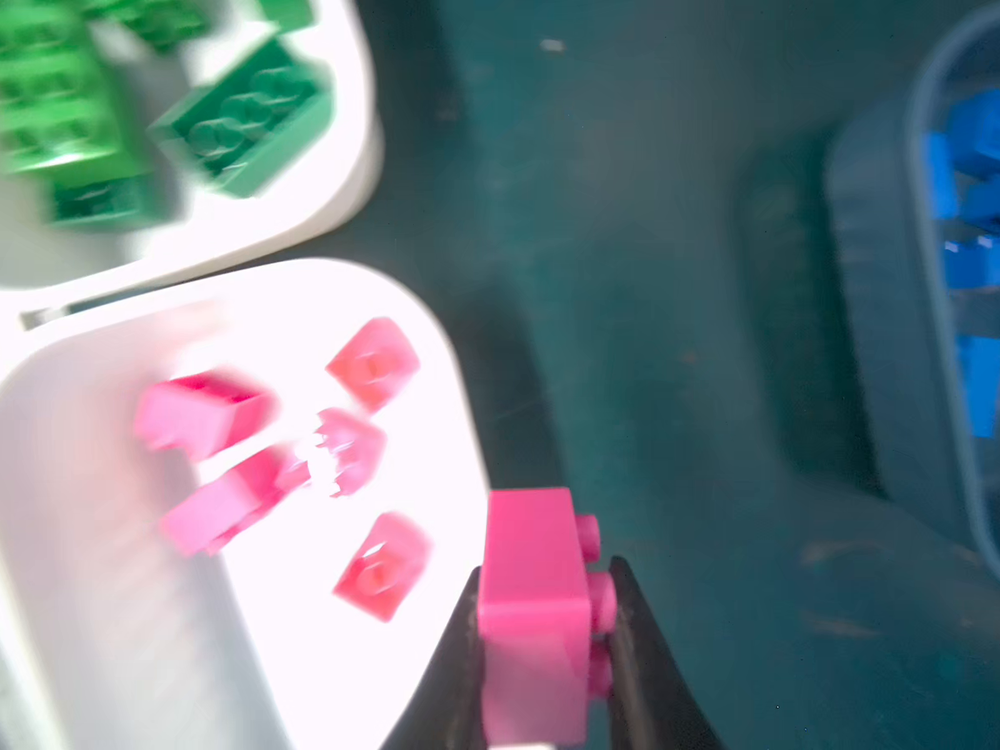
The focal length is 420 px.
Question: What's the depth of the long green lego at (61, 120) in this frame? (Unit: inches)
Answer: 6.3 inches.

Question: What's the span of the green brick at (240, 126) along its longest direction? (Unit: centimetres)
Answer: 6.6 centimetres.

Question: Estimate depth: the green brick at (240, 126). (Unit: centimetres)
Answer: 17.8 centimetres.

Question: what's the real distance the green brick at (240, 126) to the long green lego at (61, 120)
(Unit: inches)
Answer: 2.3 inches.

